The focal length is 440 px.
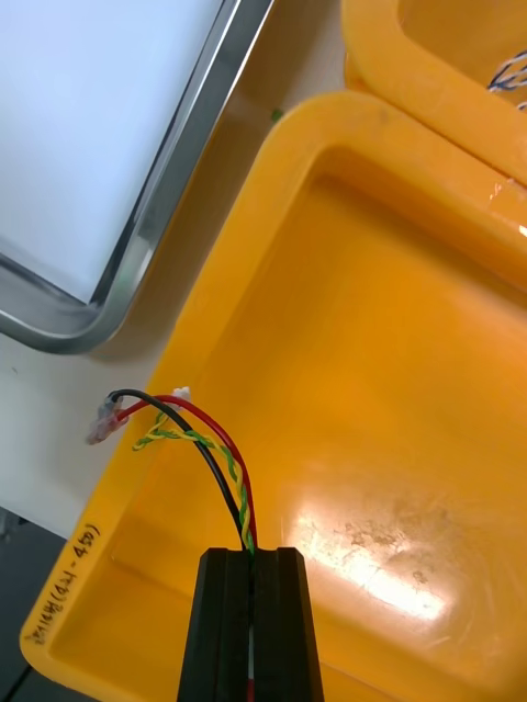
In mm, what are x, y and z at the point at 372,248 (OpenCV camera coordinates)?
(55, -47, 201)

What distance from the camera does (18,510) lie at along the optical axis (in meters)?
0.28

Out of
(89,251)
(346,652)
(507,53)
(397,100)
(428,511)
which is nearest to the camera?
(397,100)

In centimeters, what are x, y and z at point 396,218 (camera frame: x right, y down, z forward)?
(6.4, -6.0, 19.5)

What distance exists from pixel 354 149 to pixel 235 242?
0.05 meters

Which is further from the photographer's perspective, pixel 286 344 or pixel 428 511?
pixel 428 511

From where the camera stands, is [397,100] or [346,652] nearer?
[397,100]

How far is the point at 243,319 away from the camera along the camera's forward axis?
218 mm

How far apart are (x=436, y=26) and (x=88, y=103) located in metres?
0.15

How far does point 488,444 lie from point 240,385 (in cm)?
13.4

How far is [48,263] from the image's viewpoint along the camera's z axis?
0.712 ft

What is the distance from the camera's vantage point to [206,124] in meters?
0.17

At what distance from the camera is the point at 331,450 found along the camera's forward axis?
0.780 feet

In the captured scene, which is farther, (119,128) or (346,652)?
(346,652)

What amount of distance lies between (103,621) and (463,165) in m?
0.28

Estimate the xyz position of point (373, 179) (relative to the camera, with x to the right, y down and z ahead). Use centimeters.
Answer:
(4.3, -6.2, 15.5)

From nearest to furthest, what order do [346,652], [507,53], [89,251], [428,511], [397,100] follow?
[397,100], [507,53], [89,251], [428,511], [346,652]

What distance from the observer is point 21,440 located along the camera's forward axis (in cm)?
26.1

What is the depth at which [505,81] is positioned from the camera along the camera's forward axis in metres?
0.17

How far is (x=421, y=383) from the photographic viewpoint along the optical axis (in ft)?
0.72

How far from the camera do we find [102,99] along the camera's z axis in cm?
18.9

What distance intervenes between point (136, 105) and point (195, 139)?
43 mm

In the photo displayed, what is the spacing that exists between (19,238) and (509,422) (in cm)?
26.6
